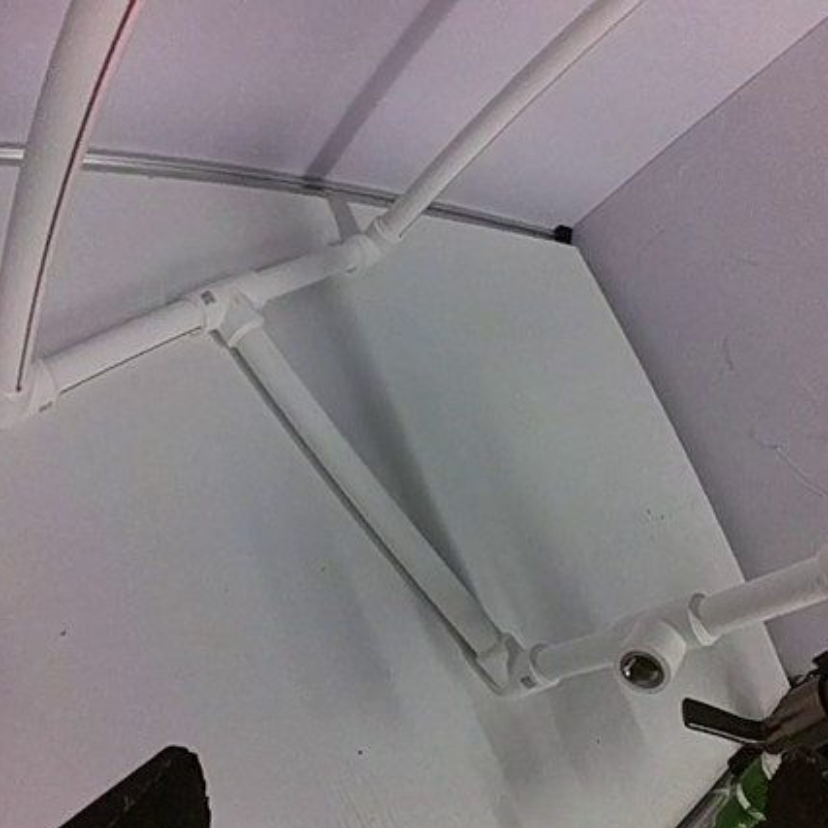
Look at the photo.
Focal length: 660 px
How far to go forward till I'm level with the pipe at (94,37)? Answer in a sentence.

Looking down the gripper's axis, the fingertips are behind the pipe at (94,37) by 145 mm.

What left-right shift would put the TCP in line with the pipe at (94,37)? Answer in a sentence.

The side-to-side move that centers the gripper on the pipe at (94,37) is 135 mm to the left.

What up/down adjustment of the end effector, in its own frame, centers it on the pipe at (94,37)? Answer in a sentence.

Aligning the fingers with the pipe at (94,37), as seen in the wrist camera, takes a vertical move of 143 mm up.

